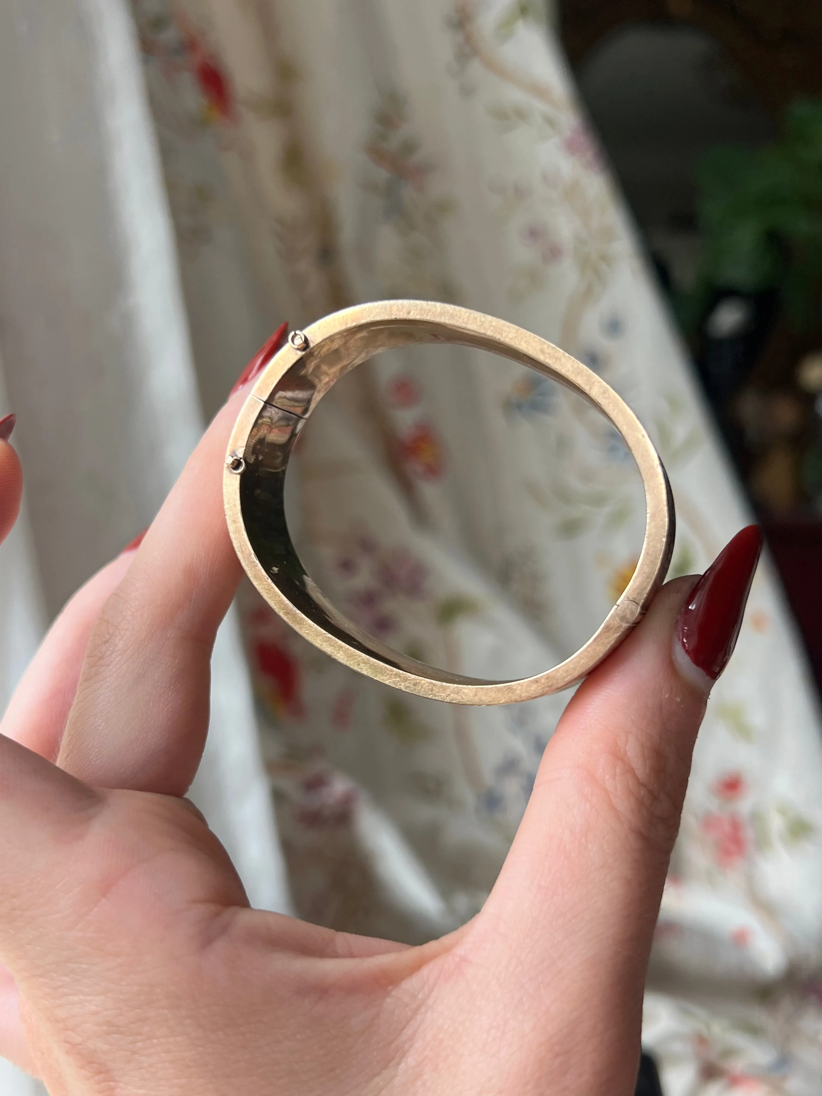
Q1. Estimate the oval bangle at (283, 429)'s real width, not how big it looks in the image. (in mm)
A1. 61mm

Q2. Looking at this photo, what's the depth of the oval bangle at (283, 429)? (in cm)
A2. 17.0cm

